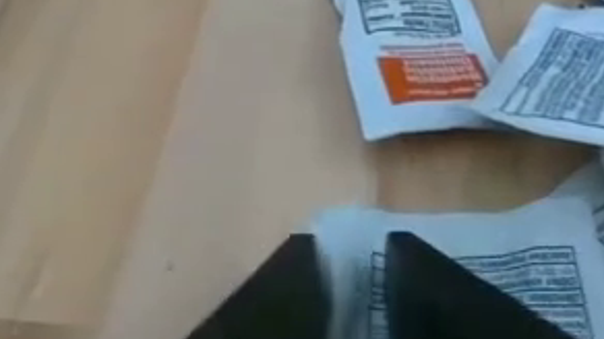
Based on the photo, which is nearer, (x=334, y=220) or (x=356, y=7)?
(x=334, y=220)

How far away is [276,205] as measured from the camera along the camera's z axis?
0.104 m

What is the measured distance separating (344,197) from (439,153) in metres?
0.017

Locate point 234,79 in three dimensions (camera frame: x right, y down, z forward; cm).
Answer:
(-1.2, -1.6, 12.0)

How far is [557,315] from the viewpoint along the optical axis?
0.090 meters

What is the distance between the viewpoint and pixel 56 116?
4.76 inches

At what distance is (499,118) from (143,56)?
0.066m

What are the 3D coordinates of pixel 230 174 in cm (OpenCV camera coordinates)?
(-1.1, 0.1, 10.8)

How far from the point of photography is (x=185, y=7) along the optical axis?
132 millimetres

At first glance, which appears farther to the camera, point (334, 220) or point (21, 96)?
point (21, 96)

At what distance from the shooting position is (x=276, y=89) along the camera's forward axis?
117mm

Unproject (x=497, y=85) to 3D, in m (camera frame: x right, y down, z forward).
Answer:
(0.031, -0.013, 0.106)

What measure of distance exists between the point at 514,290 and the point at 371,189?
26mm

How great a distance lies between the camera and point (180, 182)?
108 millimetres

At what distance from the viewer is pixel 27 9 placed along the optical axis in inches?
5.50

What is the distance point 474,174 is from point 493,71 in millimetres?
19

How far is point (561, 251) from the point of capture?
9.5 cm

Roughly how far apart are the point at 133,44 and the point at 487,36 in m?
0.066

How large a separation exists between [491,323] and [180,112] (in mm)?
65

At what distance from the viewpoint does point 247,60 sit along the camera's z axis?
0.122 m
